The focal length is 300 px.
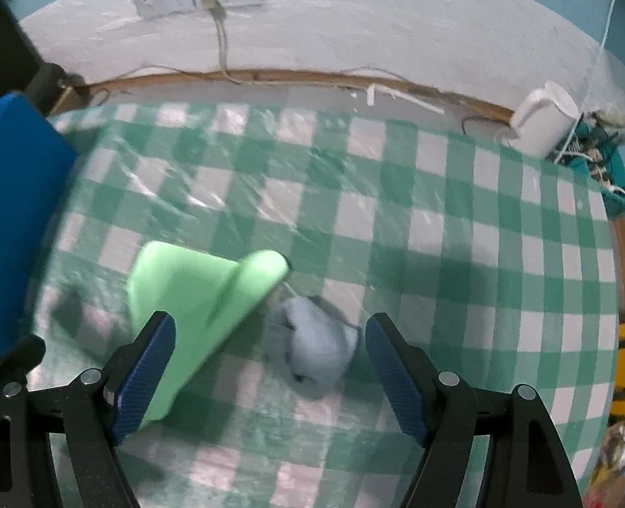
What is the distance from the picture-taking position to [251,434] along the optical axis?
0.184m

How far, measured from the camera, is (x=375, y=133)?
240 mm

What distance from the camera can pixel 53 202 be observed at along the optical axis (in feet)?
0.726

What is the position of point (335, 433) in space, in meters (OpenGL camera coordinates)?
(0.020, -0.129, -0.188)

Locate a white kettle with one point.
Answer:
[543, 122]

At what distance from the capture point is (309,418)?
0.628 ft

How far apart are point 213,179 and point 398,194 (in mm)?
154

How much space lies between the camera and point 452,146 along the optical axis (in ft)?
0.791

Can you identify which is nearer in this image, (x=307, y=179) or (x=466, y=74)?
(x=307, y=179)

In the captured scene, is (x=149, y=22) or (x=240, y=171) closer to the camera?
(x=240, y=171)

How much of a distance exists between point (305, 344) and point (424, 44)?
30.71 inches

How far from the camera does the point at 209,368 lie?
0.197 meters

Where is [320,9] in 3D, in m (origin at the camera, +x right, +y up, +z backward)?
(0.043, 0.576, -0.542)

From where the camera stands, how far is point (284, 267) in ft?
0.708

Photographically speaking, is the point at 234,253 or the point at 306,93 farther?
the point at 306,93

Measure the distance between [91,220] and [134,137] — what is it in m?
0.090

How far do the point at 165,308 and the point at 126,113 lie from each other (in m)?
0.204

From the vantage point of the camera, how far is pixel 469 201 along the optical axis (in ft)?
0.788
